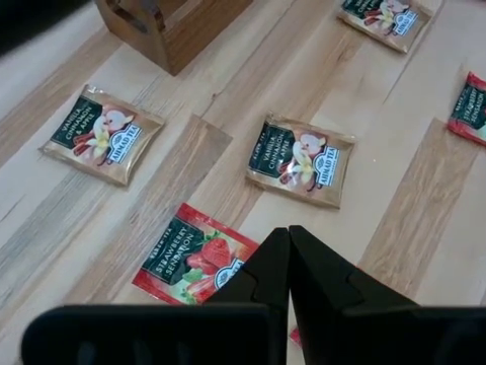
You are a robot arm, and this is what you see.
(1) Is the beige sachet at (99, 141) narrower than a width of 9 centimeters?
Solution: yes
(2) Would moving the beige sachet left or right bring it to the horizontal centre of the image?
Solution: right
